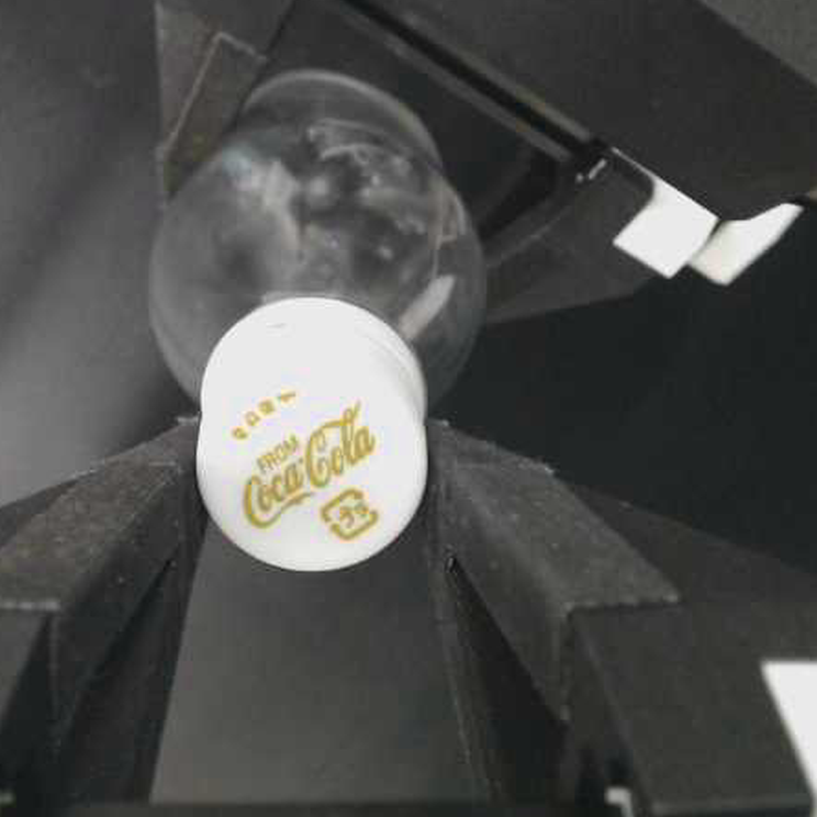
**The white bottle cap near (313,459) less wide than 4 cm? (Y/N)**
Y

